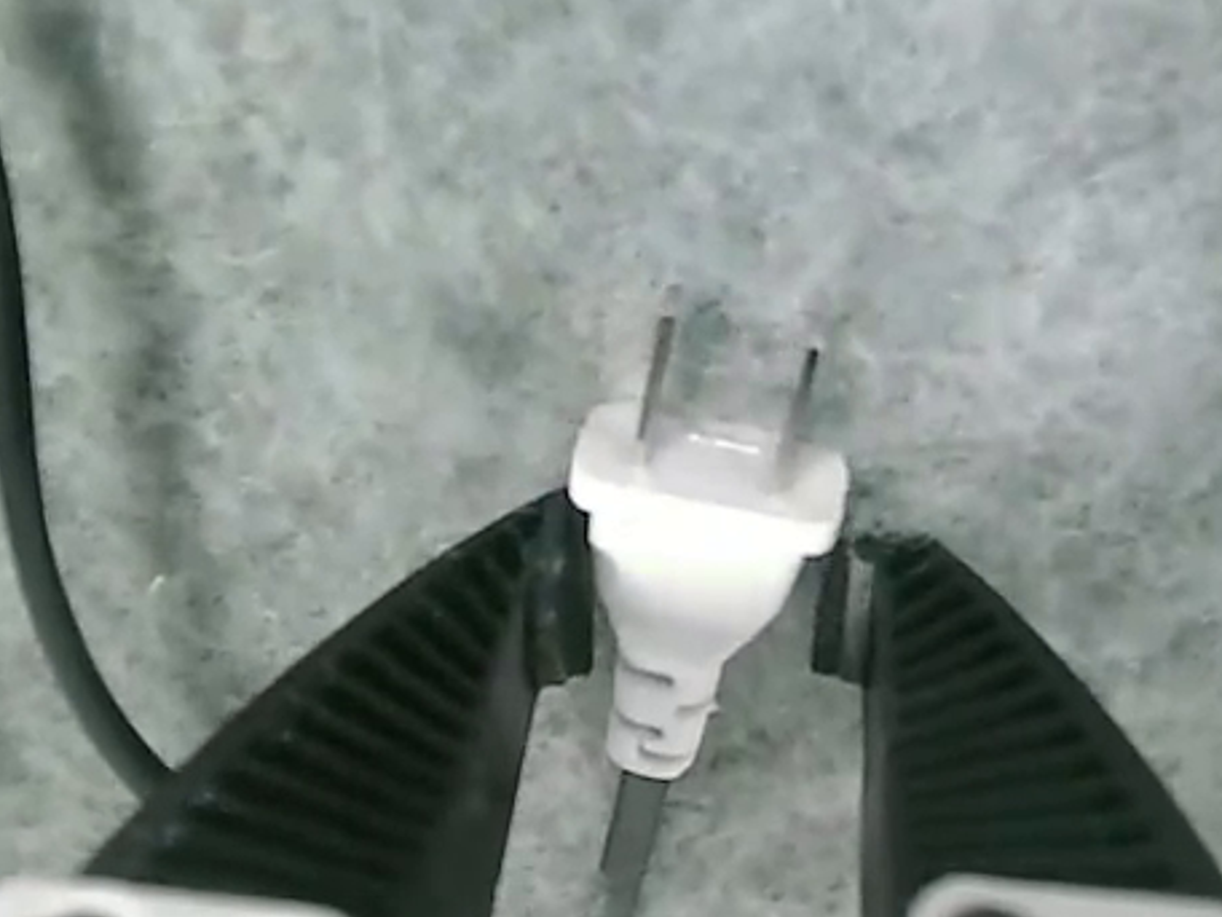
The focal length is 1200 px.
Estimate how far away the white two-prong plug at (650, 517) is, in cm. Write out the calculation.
True size ~ 2.3 cm
Opposite edges: (572, 467), (784, 603)
Size in the image = sqrt((784 - 572)**2 + (603 - 467)**2) = 252 px
Depth = focal length * true size / size in the image = 1200 * 2.3 / 252 = 11.0 cm
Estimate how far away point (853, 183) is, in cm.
10.4
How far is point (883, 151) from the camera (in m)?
0.103
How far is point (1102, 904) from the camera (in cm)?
7.2
